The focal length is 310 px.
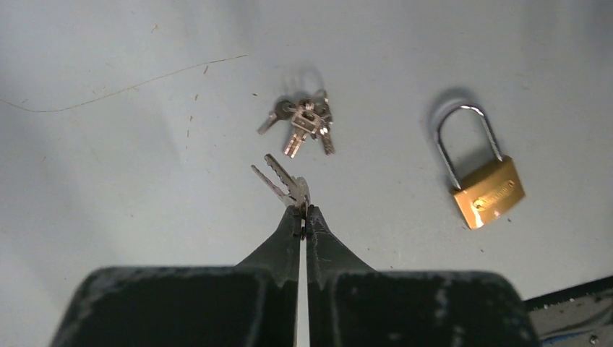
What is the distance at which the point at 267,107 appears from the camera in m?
0.220

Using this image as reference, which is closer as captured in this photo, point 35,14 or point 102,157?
point 35,14

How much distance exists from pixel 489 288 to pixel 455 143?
0.811ft

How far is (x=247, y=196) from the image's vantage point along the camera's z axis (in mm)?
244

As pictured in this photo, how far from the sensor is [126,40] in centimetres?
19.1

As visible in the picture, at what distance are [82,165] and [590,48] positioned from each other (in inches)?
15.43

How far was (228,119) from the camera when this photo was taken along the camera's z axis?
0.220 meters

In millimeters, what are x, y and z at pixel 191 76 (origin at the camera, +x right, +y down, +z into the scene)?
(-77, -64, 205)

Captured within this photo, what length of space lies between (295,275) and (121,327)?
44mm

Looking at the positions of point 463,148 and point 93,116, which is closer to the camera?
point 93,116

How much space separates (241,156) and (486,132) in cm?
20.0

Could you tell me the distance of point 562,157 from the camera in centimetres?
27.9

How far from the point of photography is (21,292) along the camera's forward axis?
0.246m

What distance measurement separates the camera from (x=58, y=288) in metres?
0.249

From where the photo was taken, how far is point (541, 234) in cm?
31.2

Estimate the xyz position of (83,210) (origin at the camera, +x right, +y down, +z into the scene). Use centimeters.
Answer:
(-16.7, 2.7, 22.8)

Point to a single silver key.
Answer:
(283,178)
